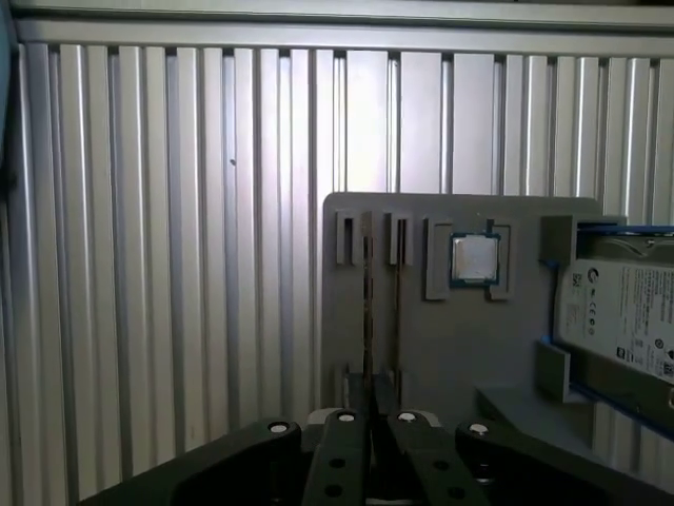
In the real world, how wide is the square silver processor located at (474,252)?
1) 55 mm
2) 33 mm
2)

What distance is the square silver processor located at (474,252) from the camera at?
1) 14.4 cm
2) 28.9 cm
2)

